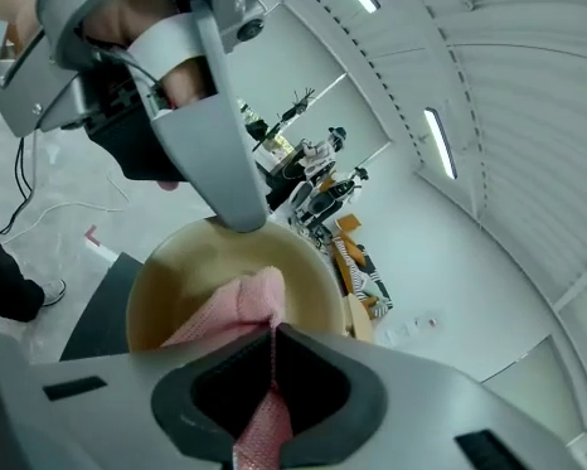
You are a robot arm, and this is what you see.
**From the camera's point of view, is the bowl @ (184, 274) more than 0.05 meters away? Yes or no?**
yes

